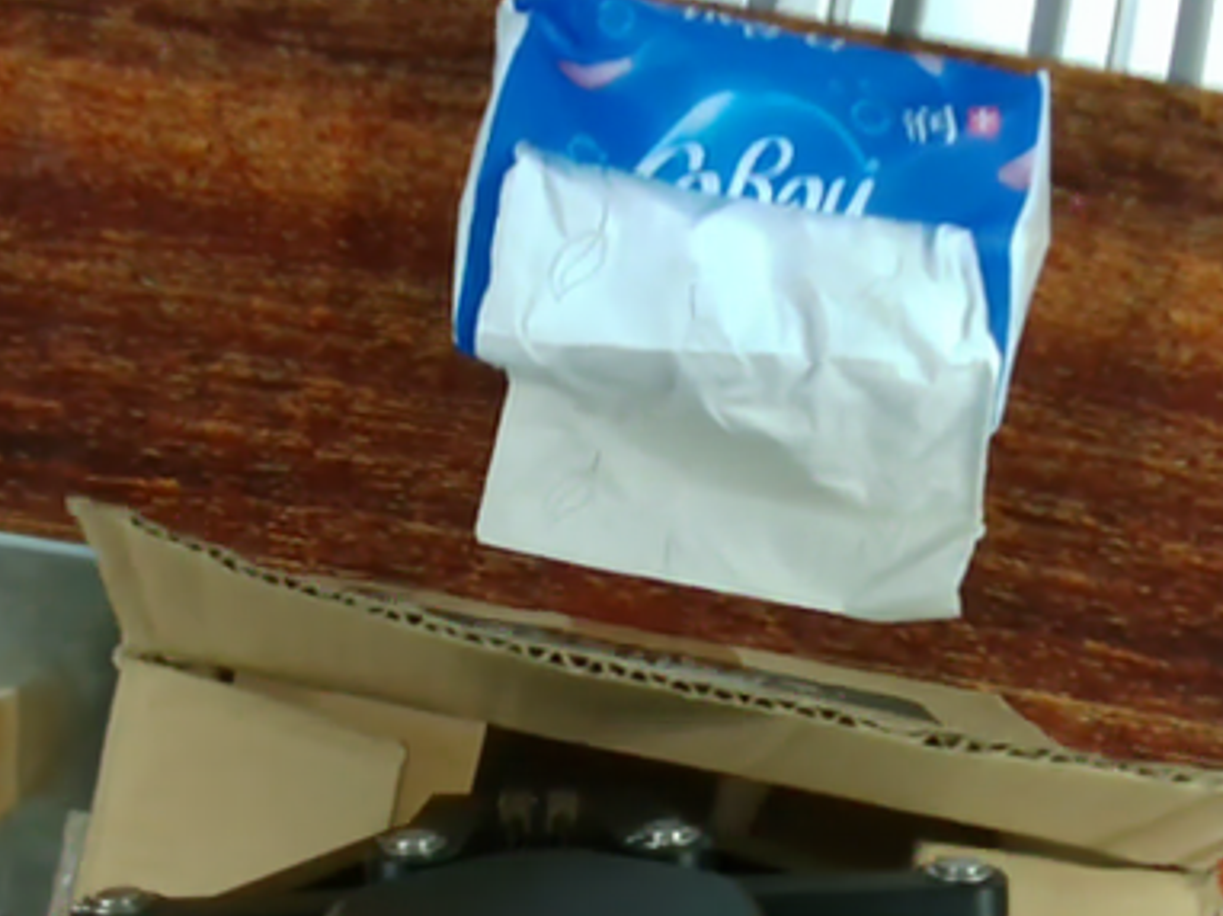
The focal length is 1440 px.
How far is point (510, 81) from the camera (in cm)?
37.0
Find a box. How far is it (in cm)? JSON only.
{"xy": [321, 693], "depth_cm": 26.8}
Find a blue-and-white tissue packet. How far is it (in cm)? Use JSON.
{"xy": [753, 206], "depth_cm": 36.0}
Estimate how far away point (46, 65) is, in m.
0.41
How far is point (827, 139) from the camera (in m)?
0.36
